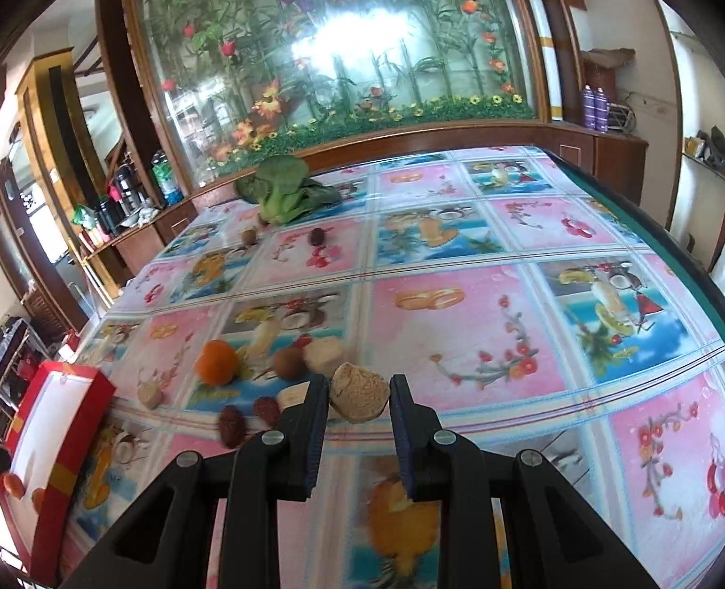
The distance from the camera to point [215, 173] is 46.9 inches.
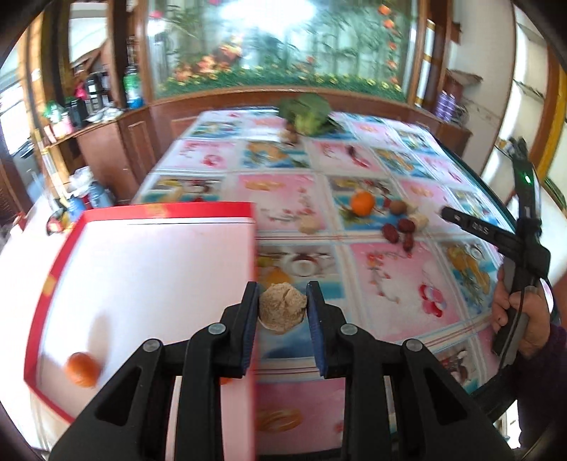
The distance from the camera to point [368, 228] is 10.3 inches.
